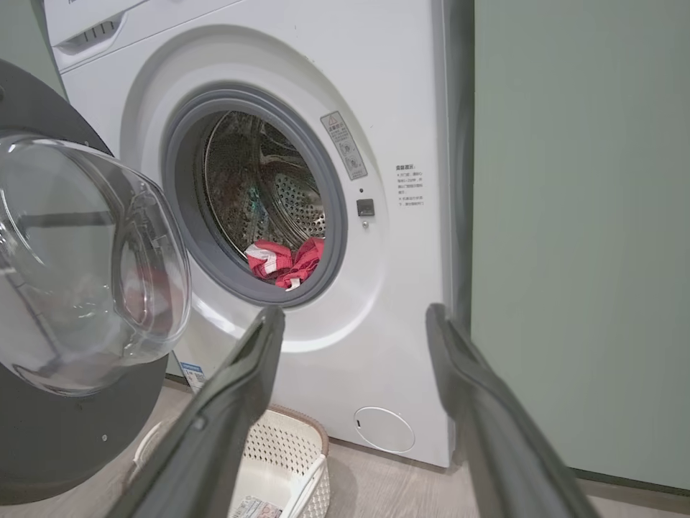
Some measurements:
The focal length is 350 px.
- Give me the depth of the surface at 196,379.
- 32.5 inches.
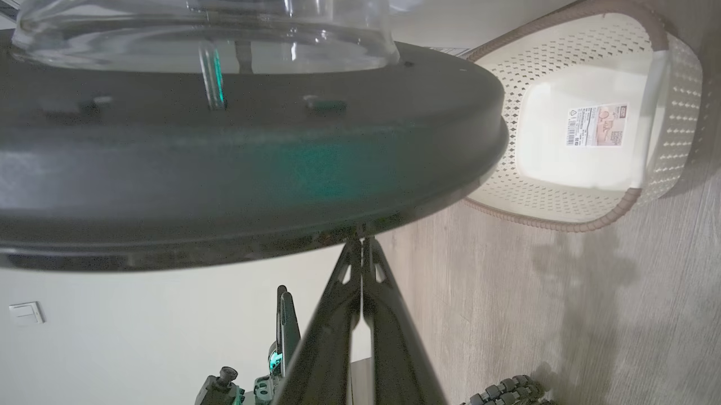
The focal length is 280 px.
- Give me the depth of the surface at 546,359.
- 21.4 inches.
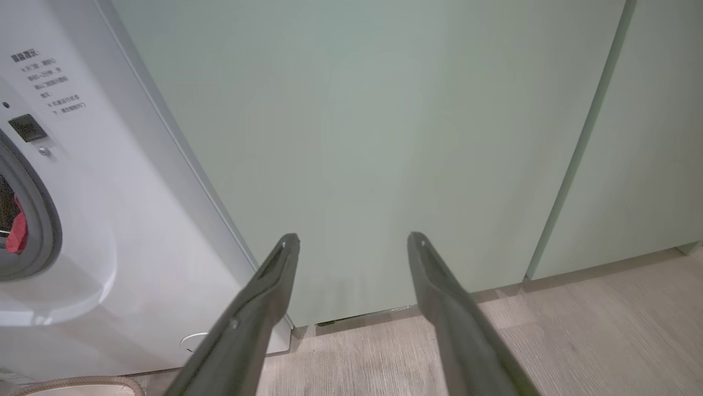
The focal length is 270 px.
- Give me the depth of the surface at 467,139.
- 11.7 inches.
